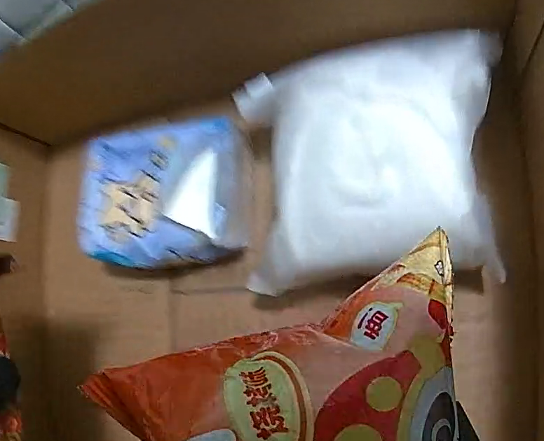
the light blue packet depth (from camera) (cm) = 21.2
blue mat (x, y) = Not visible
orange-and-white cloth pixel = Orange-and-white cloth not found
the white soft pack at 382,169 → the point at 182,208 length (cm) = 10.1
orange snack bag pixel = 317,413
